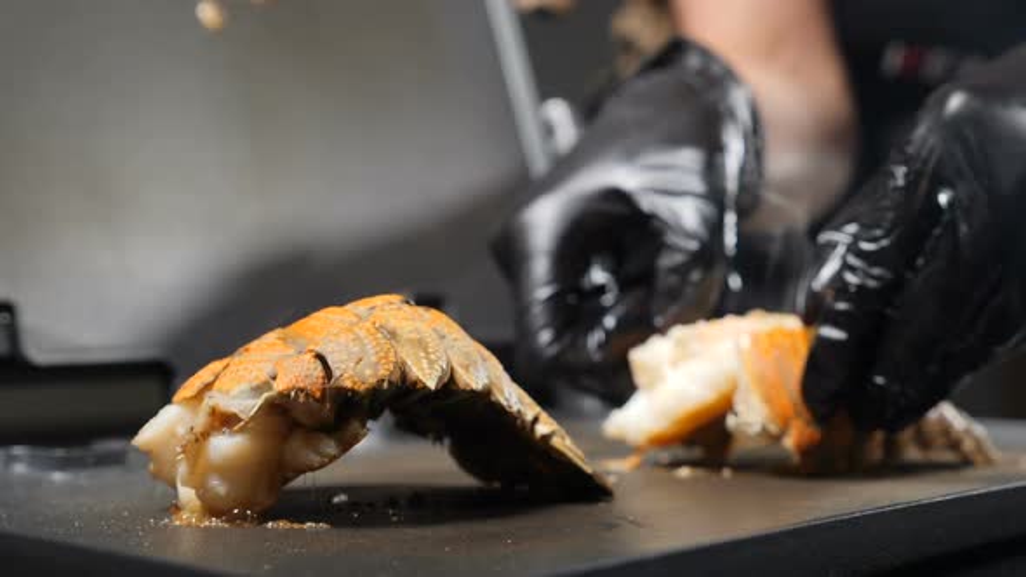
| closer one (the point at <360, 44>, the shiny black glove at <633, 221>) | shiny black glove at <633, 221> |
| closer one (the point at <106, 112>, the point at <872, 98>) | point at <106, 112> |
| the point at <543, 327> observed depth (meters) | 0.571 |
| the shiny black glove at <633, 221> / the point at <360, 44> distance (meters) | 0.154 |
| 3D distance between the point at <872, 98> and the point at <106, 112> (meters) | 0.316 |
